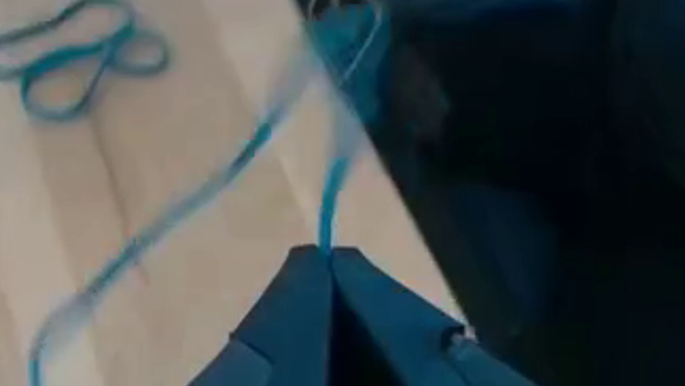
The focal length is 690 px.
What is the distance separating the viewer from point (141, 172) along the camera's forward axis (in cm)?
27.0

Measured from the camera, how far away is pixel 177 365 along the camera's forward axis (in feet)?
0.783

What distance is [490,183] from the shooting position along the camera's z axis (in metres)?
0.755

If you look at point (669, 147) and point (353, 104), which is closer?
point (353, 104)

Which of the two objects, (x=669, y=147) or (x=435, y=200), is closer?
(x=435, y=200)

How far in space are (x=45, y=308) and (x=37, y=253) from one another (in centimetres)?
2.2

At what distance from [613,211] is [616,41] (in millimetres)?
170

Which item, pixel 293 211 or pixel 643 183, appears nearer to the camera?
pixel 293 211

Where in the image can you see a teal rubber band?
(194, 198)

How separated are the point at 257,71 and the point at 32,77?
0.323 feet

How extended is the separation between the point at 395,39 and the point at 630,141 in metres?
0.482

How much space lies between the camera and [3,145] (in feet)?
0.848

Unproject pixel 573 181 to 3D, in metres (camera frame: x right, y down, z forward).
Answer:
(0.240, -0.013, 0.758)

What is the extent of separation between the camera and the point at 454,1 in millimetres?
797

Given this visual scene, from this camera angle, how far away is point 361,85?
0.305 m

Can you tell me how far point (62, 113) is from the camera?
27.3 cm

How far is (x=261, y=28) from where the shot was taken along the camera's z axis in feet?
1.066

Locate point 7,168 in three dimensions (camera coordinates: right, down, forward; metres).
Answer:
(-0.131, -0.009, 0.255)
